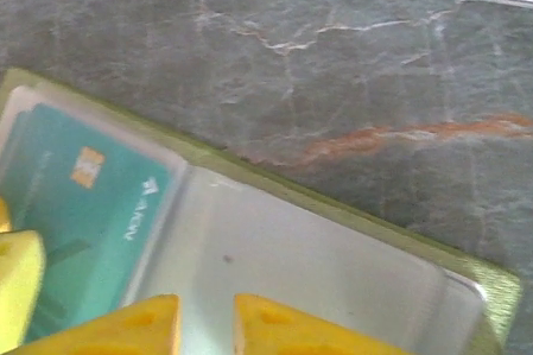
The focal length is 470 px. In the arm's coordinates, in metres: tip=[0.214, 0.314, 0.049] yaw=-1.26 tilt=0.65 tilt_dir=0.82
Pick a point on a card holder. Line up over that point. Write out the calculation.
Card holder: at (332, 259)
Spot straight below the gripper: (242, 291)
Gap right in the picture ~ 0.022 m
Gap up in the picture ~ 0.009 m
Picture right, in the arm's axes = (cos(yaw), sin(yaw)) = (cos(-1.26), sin(-1.26)) = (0.306, -0.952)
Picture up, in the arm's axes = (-sin(yaw), cos(yaw)) = (0.952, 0.306)
Move = gap right * picture right + gap up * picture up = 0.022 * (0.306, -0.952) + 0.009 * (0.952, 0.306) = (0.015, -0.018) m
Target = tip + move = (0.214, 0.314) + (0.015, -0.018) = (0.229, 0.296) m
Distance to move = sqrt(0.015**2 + (-0.018)**2) = 0.023 m
Lined up already (within 0.02 m)? 0.023 >= 0.02, so no
